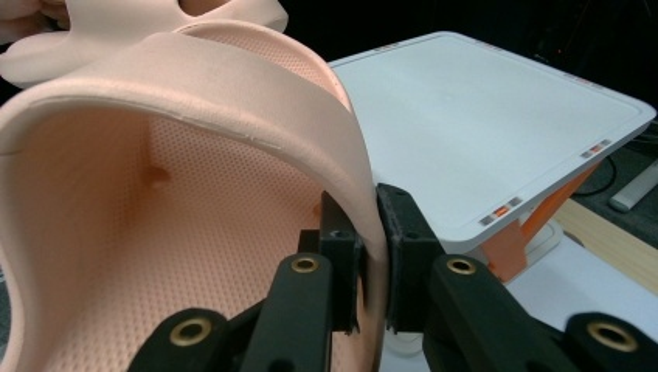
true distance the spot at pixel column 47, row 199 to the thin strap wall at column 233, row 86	2.4 inches
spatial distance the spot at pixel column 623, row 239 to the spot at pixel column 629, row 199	47.1 inches
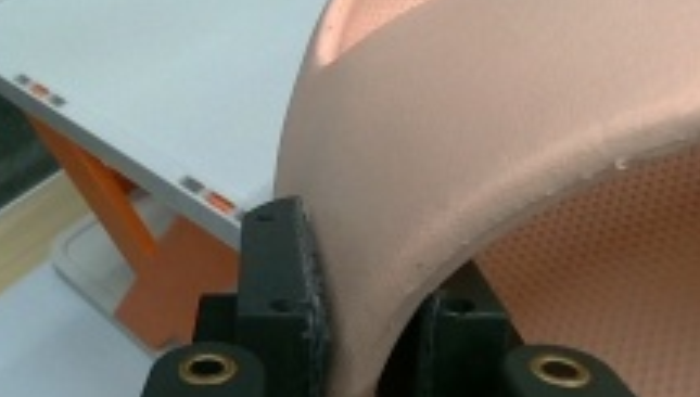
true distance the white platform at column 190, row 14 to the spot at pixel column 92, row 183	3.5 inches
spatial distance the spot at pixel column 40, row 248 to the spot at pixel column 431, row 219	18.4 inches
